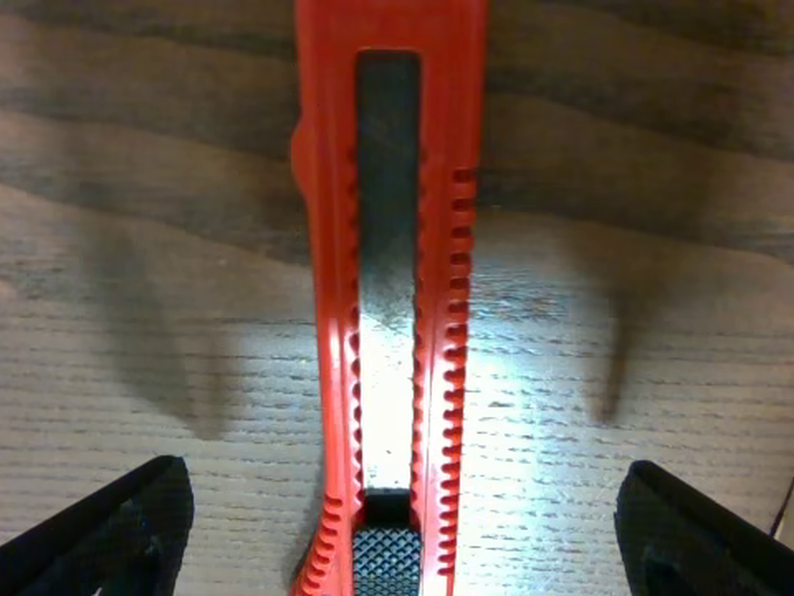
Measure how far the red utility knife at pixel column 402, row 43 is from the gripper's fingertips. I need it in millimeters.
72mm

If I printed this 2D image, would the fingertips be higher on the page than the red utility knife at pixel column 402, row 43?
no

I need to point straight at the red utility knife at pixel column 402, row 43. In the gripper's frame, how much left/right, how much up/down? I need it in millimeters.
1mm right, 71mm up

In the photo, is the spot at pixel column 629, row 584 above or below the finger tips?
below

